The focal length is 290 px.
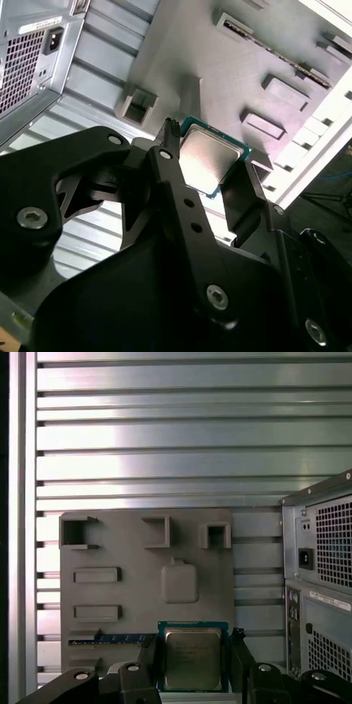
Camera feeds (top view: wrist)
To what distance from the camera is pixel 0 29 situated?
165mm

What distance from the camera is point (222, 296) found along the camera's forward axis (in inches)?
2.69

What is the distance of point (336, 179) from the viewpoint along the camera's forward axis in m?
1.406

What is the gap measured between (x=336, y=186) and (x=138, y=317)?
1590 millimetres

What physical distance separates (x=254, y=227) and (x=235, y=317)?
6.1 cm

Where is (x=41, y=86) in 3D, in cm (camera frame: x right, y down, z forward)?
(-14.7, -9.8, 31.8)

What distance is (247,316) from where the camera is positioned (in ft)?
0.237

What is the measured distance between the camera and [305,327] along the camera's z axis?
0.071m

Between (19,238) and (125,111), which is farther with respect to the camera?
(125,111)

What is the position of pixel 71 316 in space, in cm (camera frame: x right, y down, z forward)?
(-2.0, 2.8, 5.7)

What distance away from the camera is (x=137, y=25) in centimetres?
31.5

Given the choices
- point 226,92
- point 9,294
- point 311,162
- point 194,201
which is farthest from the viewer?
point 311,162

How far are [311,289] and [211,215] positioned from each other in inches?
14.83

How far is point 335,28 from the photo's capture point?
0.301 meters

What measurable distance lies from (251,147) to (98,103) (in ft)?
0.673

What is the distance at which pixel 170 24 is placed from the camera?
1.008 ft

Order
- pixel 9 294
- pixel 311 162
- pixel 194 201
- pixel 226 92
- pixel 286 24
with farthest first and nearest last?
pixel 311 162 → pixel 226 92 → pixel 286 24 → pixel 194 201 → pixel 9 294

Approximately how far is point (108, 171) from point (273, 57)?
0.281 metres

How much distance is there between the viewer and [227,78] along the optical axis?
1.099ft

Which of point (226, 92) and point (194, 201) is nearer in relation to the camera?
point (194, 201)

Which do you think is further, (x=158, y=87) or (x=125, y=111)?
(x=158, y=87)

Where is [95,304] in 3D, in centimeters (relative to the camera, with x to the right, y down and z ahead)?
(-1.7, 2.7, 6.1)

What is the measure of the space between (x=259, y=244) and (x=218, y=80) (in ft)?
0.874
